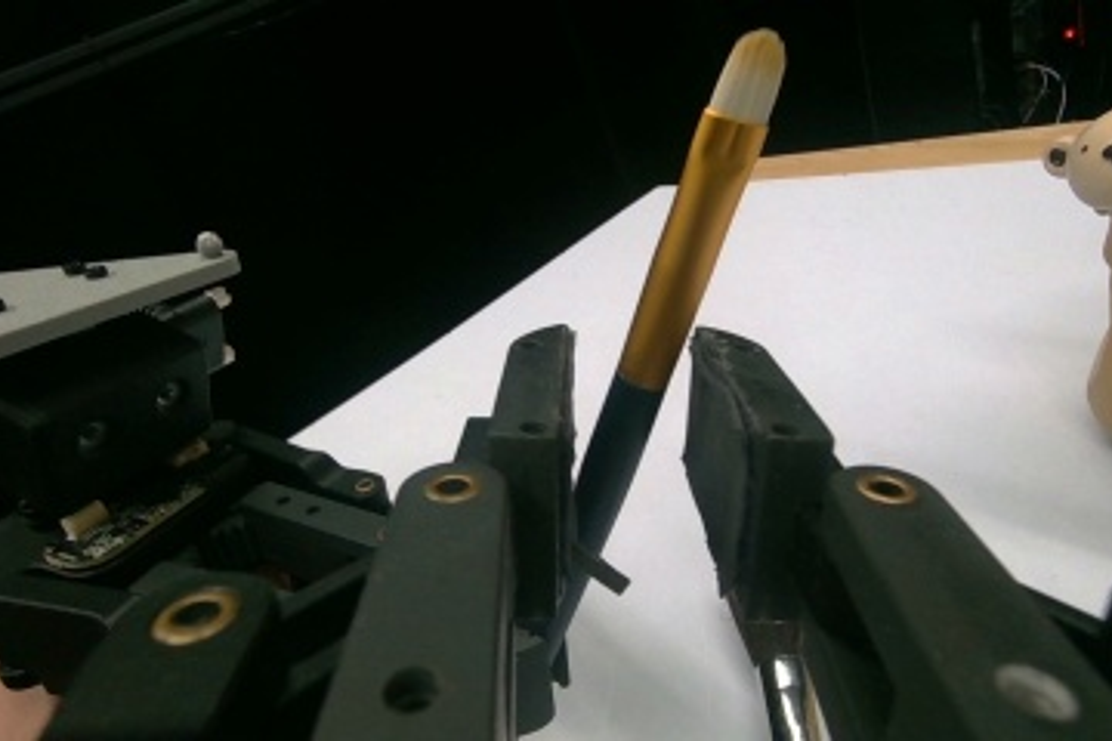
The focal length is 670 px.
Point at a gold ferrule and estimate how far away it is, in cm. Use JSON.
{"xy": [727, 140], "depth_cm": 7.6}
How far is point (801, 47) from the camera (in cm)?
131.0
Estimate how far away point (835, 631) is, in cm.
7.0
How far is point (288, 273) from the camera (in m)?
1.022
